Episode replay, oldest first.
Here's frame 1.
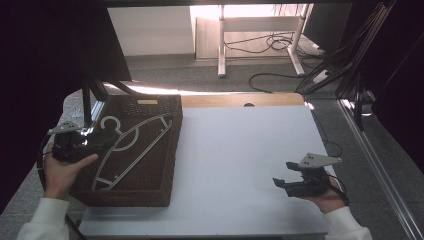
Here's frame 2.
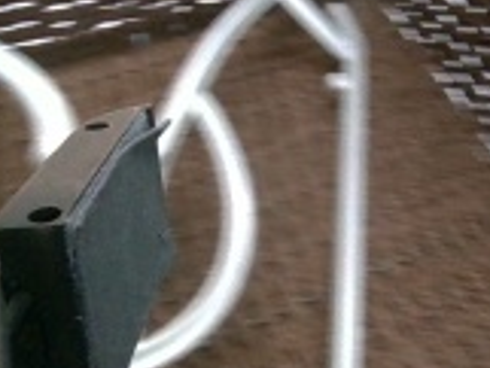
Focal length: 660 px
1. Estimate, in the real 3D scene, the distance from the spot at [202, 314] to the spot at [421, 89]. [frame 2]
Roughly 0.176 m.
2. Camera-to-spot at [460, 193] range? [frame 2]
Somewhere near 0.311 m.
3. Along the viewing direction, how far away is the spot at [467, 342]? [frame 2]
Looks like 0.265 m.
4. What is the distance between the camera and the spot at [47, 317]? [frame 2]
The camera is 0.082 m from the spot at [47, 317].
